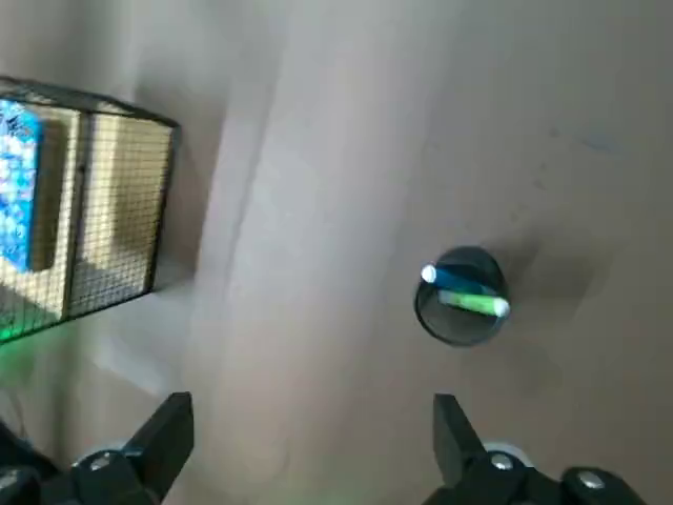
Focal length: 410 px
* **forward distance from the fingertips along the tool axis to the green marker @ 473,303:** 9.9in
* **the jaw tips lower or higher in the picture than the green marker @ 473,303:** lower
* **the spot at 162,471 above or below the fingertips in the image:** below
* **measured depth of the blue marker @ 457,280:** 15.8in
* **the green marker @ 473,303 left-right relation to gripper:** right
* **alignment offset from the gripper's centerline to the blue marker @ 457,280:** 5.0in to the right; 0.0in up
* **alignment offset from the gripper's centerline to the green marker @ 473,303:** 5.6in to the right; 0.9in down
